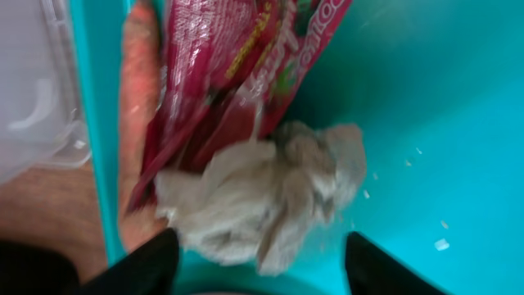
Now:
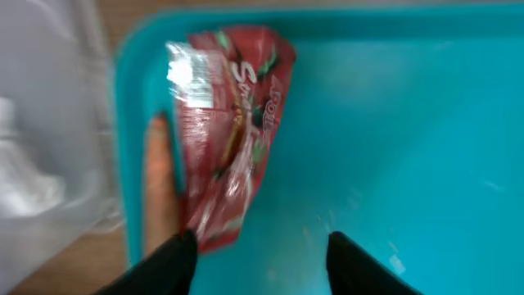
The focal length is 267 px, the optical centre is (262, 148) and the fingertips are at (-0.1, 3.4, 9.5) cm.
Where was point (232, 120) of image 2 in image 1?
[252, 19]
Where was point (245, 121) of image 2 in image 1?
[276, 23]
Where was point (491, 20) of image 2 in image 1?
out of view
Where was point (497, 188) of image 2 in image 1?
out of view
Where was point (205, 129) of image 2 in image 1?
[205, 25]
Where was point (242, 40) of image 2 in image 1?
out of view
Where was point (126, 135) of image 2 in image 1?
[90, 30]
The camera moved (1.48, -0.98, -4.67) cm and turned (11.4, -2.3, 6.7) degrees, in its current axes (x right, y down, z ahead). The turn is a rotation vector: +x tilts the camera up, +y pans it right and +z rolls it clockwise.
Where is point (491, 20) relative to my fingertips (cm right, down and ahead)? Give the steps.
In image 1: out of view, so can't triangulate
Depth ≈ 12.8 cm
Right of the camera = (x - centre x) * depth / focal length = (491 - 262) * 12.8 / 267 = 11.0 cm
Down from the camera = (y - centre y) * depth / focal length = (20 - 148) * 12.8 / 267 = -6.1 cm
Offset = (right, down, depth) - fingertips = (11.0, -6.1, 12.8) - (-0.1, 3.4, 9.5) = (11.1, -9.5, 3.3) cm
If I closed now, would that point be between the fingertips? no
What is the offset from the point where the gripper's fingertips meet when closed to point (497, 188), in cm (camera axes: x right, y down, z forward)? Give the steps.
In image 1: out of view, so can't triangulate
Depth ≈ 14.9 cm
Right of the camera ≈ 13.3 cm
Down from the camera ≈ 2.3 cm
Offset = (right, down, depth) - fingertips = (13.3, 2.3, 14.9) - (-0.1, 3.4, 9.5) = (13.4, -1.1, 5.4) cm
If I closed now, would that point be between the fingertips? no
